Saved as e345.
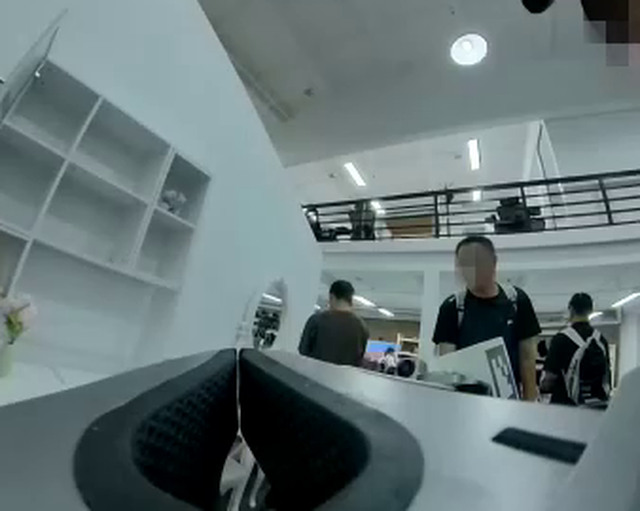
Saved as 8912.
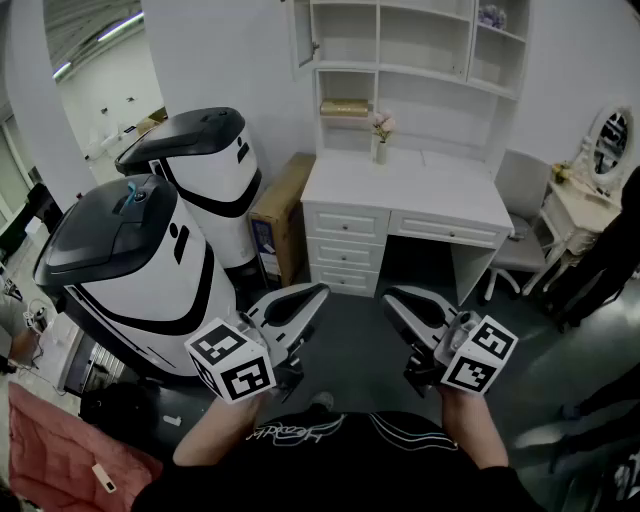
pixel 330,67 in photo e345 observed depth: 476 centimeters
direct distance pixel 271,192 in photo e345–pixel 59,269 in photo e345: 172 centimeters
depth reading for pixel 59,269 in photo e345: 92 centimeters
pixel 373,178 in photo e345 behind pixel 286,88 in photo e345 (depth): 201 centimeters
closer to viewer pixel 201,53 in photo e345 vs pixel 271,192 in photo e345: pixel 201,53 in photo e345
